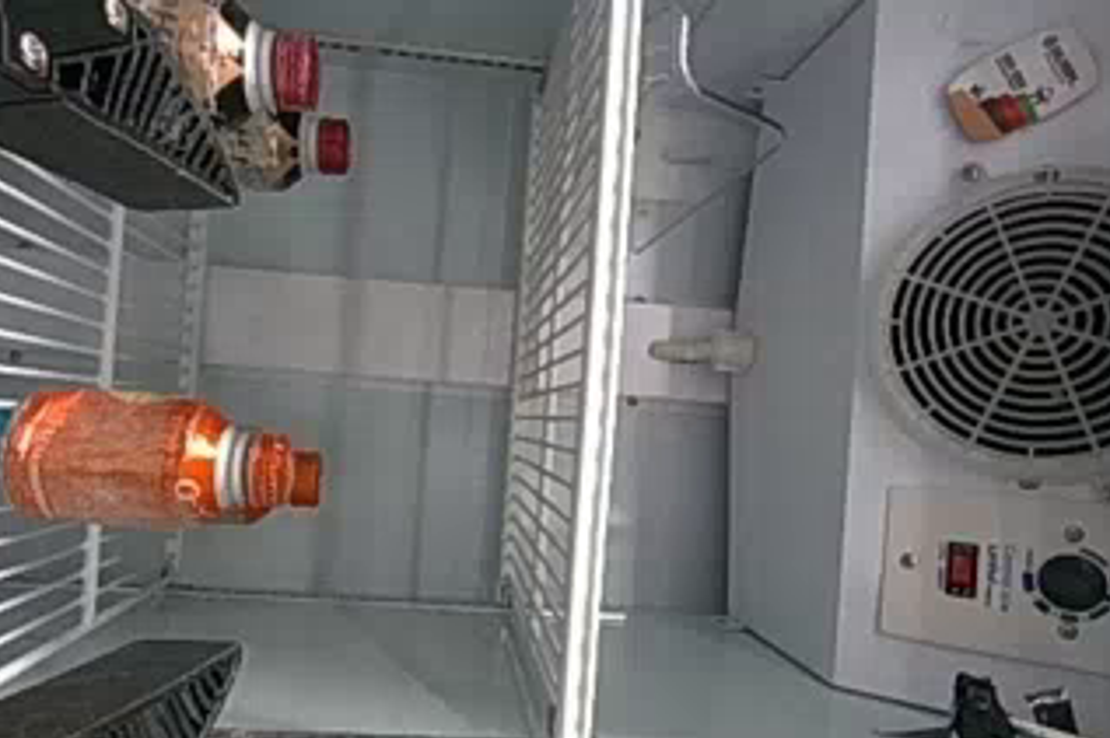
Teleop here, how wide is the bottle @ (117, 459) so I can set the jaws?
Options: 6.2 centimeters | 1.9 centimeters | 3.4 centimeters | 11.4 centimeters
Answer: 6.2 centimeters
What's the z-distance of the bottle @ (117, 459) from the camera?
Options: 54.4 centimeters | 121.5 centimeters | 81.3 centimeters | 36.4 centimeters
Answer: 36.4 centimeters
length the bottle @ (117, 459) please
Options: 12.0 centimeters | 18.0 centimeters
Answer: 18.0 centimeters
